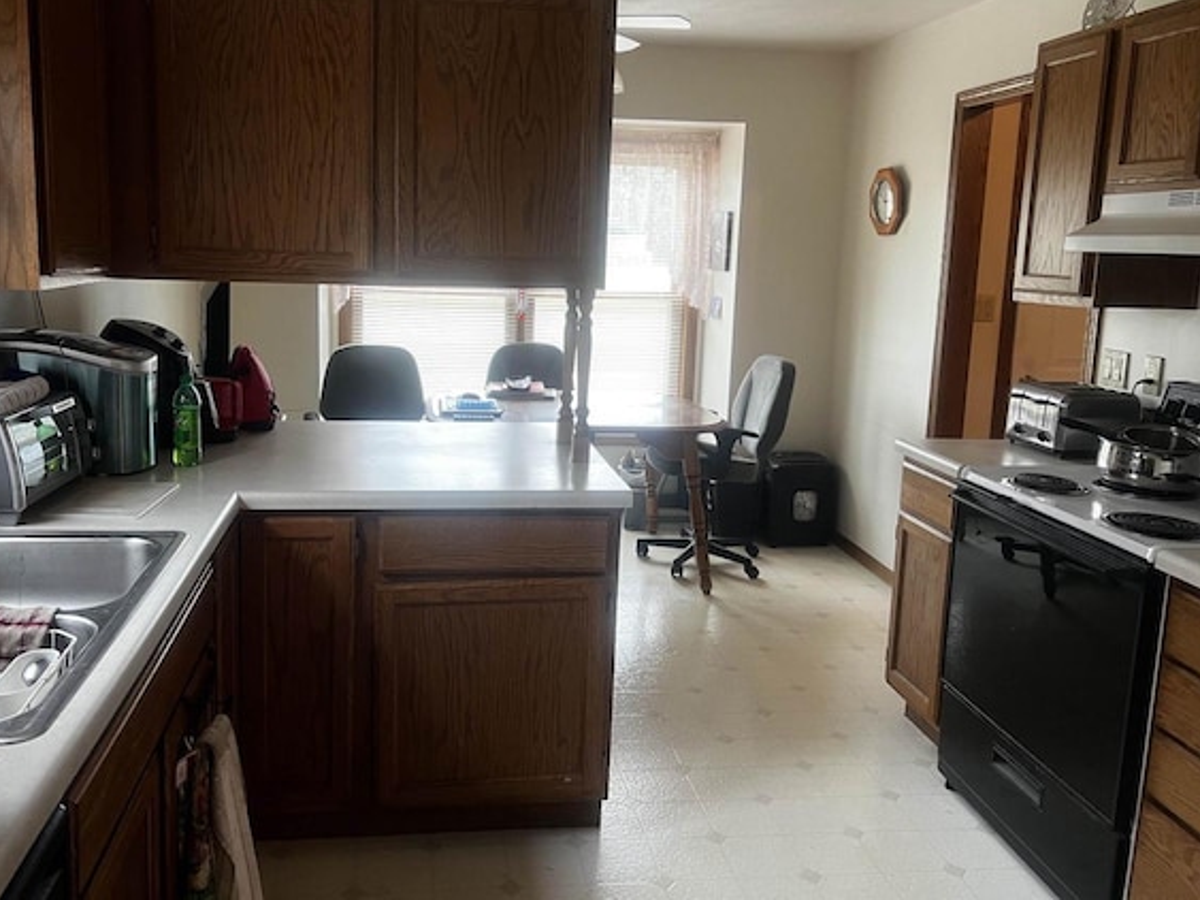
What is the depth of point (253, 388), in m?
2.82
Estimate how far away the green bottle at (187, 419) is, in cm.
238.7
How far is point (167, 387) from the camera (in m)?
2.54
